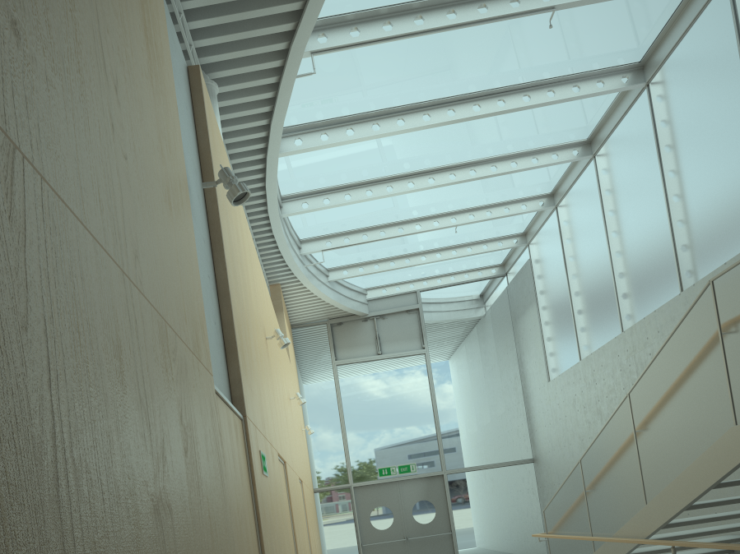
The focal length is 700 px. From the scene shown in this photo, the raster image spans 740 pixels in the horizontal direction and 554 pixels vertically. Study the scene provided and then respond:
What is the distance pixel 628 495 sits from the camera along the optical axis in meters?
6.28

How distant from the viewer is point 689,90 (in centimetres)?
833

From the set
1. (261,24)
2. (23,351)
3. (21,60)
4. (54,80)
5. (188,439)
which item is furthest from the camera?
(261,24)

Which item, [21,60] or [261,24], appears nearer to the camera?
[21,60]

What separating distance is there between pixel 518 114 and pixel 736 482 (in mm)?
5864

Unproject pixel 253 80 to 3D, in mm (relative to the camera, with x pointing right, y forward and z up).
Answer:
(-1029, 6906, 1639)

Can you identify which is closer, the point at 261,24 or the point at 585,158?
the point at 261,24

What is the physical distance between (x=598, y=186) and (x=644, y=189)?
140cm

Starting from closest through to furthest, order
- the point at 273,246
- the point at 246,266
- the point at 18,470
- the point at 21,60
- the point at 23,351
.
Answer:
1. the point at 18,470
2. the point at 23,351
3. the point at 21,60
4. the point at 246,266
5. the point at 273,246

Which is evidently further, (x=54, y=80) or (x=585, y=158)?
(x=585, y=158)

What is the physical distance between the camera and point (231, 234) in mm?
4812

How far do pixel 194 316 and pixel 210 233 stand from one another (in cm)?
159

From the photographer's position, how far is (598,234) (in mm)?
10785

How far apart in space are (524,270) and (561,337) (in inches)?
85.4

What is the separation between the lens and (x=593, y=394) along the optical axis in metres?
11.0

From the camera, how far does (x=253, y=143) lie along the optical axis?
26.0 ft

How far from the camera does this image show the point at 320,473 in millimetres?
14114

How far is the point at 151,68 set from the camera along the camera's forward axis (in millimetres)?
2777

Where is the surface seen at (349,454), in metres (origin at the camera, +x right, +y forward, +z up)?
(-0.43, 14.28, -3.60)

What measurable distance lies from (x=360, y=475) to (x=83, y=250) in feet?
43.6

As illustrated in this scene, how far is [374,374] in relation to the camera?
14880 mm

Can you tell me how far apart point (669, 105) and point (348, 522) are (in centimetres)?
925

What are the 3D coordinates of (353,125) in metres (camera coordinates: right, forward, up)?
(-0.19, 8.93, 1.66)
